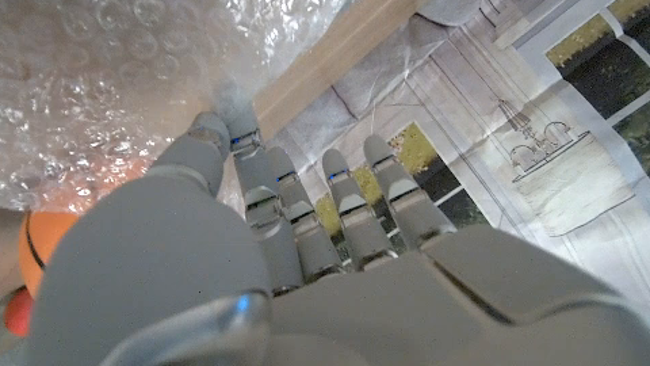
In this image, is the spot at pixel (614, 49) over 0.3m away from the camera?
Yes
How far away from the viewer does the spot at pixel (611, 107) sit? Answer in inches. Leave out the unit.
19.2
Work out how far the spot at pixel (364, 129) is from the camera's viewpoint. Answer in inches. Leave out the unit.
22.1
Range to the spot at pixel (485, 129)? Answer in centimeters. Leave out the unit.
51.7
